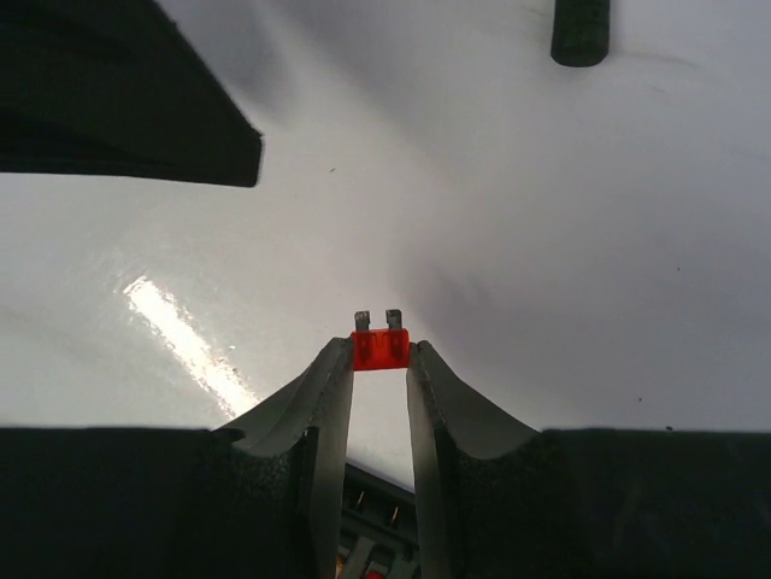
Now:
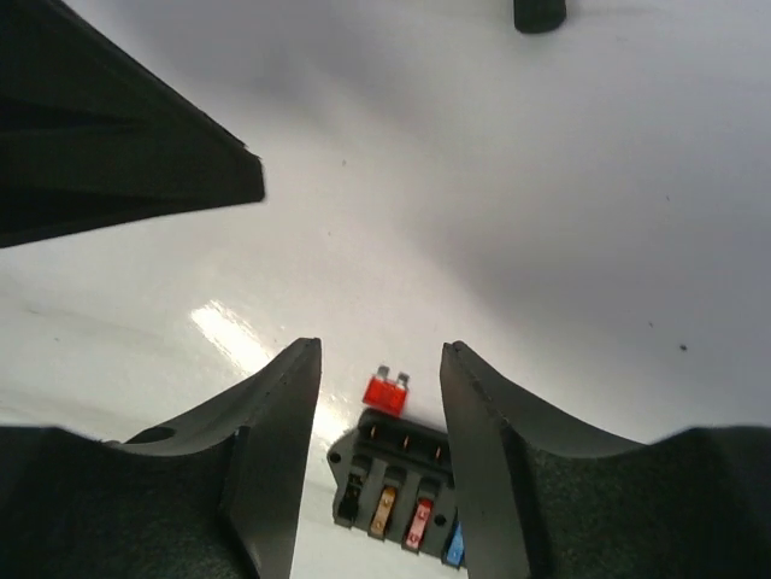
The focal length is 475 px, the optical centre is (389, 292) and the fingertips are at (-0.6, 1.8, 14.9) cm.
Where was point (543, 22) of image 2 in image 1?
[582, 56]
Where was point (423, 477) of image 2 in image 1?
[376, 543]
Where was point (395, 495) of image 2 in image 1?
[344, 562]
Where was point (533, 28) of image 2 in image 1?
[569, 60]
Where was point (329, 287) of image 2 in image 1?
[294, 308]
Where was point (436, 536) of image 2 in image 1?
out of view
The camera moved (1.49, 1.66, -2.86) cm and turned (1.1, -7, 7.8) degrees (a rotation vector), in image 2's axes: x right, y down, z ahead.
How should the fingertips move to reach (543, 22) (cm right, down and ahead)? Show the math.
Match in image 1: (582, 56)
Lens distortion: small
Corrected for the turn = (582, 56) rotated by (-1.1, 7, -7.8) degrees = (615, 26)
Disparity in x = 615 - 543 = 72 px
Pixels from centre = 615 - 389 = 226 px
Depth = (focal length × move right - pixels from centre × move ahead) / disparity = (475 × 1.49 - 226 × (-2.86)) / 72 = (707.75 - (-646.36)) / 72 = 1354.11 / 72 = 18.8 cm
Right of the camera ≈ 6.2 cm
Down from the camera ≈ -10.8 cm
Offset = (right, down, depth) - fingertips = (6.2, -10.8, 18.8) - (-0.6, 1.8, 14.9) = (6.8, -12.6, 3.9) cm
Between the fingers? no
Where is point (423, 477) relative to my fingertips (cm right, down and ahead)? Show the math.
Match in image 1: (376, 543)
Lens distortion: small
Corrected for the turn = (376, 543) rotated by (-1.1, 7, -7.8) degrees = (470, 552)
Disparity in y = 552 - 477 = 75 px
Pixels from centre = 552 - 292 = 260 px
Depth = (focal length × move down - pixels from centre × move ahead) / disparity = (475 × 1.66 - 260 × (-2.86)) / 75 = (788.5 - (-743.6)) / 75 = 1532.1 / 75 = 20.4 cm
Right of the camera = (x - centre x) × depth / focal length = (423 - 389) × 20.4 / 475 = 1.5 cm
Down from the camera = (y - centre y) × depth / focal length = (477 - 292) × 20.4 / 475 = 7.9 cm
Offset = (right, down, depth) - fingertips = (1.5, 7.9, 20.4) - (-0.6, 1.8, 14.9) = (2.1, 6.1, 5.5) cm
Between the fingers? no
